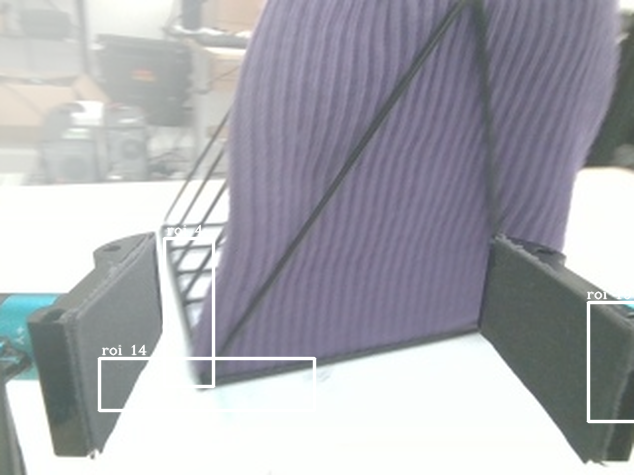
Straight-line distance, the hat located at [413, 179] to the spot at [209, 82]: 1683 mm.
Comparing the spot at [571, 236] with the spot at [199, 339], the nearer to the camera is the spot at [199, 339].
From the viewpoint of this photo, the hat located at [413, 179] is 203 mm away.
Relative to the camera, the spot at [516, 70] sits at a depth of 191 mm.
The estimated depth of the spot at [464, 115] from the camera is 195 mm.
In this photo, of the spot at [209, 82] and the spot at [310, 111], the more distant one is the spot at [209, 82].
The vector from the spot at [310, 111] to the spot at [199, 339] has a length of 117 mm.
